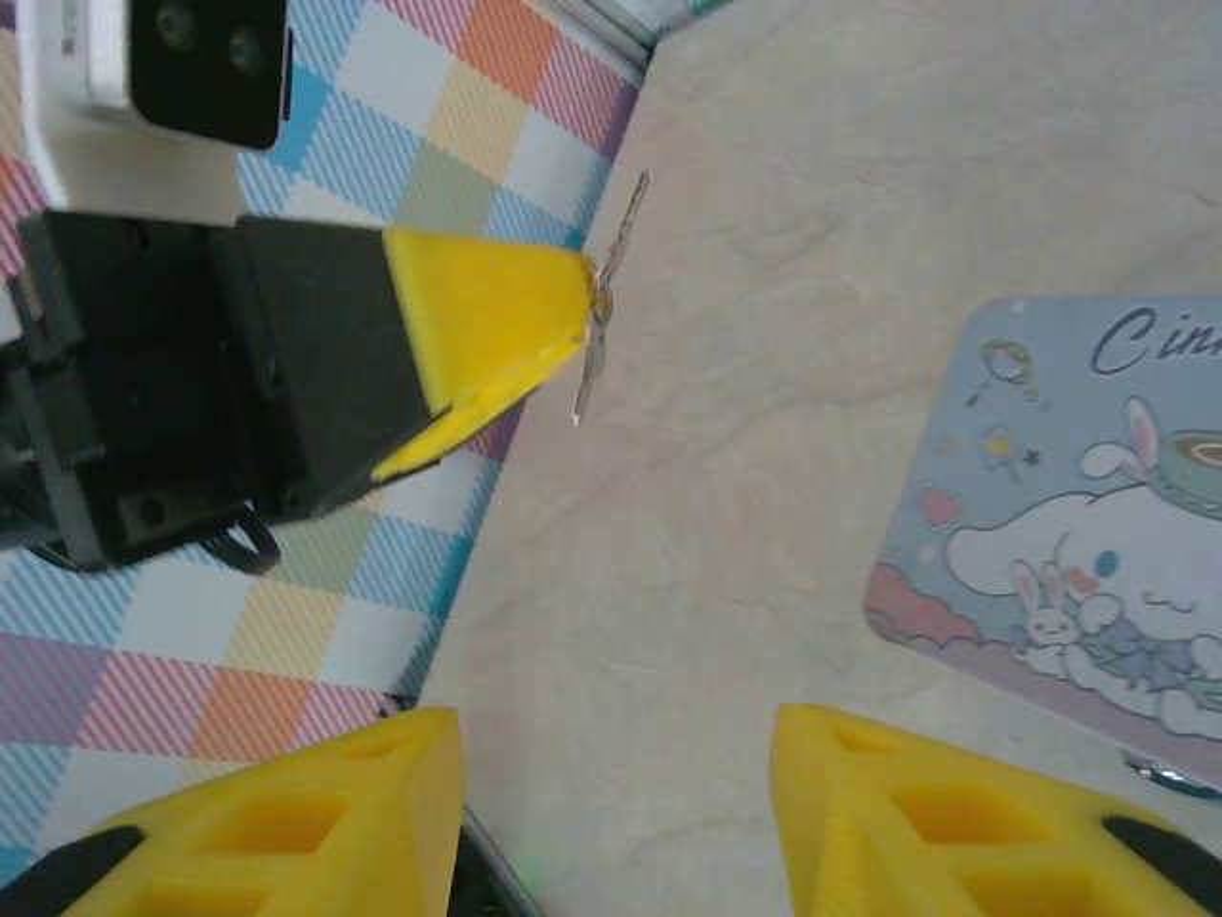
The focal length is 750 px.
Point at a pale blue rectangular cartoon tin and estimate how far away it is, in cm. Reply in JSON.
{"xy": [1051, 564], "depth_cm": 22.6}
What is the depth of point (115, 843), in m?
0.06
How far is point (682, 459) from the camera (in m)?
0.50
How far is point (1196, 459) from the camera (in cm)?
20.4
